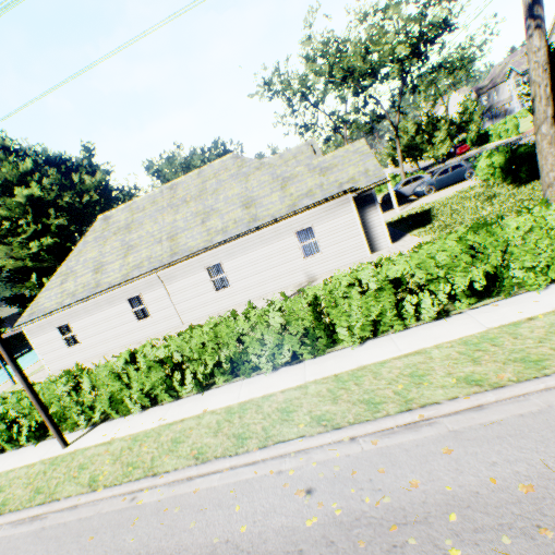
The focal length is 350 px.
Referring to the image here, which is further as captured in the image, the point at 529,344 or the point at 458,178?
the point at 458,178

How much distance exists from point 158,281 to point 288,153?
17902mm

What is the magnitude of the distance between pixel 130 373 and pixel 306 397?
5.32m

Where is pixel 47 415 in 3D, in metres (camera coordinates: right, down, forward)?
(-6.48, 3.89, 9.08)

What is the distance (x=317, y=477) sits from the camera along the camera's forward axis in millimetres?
5338

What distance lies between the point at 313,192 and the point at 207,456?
13.6m

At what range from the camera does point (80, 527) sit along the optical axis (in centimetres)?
605

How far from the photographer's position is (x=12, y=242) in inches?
1716

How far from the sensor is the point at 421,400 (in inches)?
239

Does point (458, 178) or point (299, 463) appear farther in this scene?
point (458, 178)

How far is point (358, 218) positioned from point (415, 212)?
870cm

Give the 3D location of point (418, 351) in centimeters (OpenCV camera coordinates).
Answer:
(299, 162, 763)

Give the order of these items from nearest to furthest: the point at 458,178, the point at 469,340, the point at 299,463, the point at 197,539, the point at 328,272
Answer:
1. the point at 197,539
2. the point at 299,463
3. the point at 469,340
4. the point at 328,272
5. the point at 458,178

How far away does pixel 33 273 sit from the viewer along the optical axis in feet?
145

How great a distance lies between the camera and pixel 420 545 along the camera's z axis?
3863 mm

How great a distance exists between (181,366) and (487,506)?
8.35 metres

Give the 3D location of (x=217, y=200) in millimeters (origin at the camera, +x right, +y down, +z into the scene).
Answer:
(-3433, -4275, 19783)

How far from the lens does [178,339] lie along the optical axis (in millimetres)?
9512

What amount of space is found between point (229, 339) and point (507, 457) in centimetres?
625

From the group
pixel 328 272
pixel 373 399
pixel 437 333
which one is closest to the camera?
pixel 373 399

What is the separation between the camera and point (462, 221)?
17385 mm

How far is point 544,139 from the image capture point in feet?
45.3

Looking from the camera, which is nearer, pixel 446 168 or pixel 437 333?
pixel 437 333
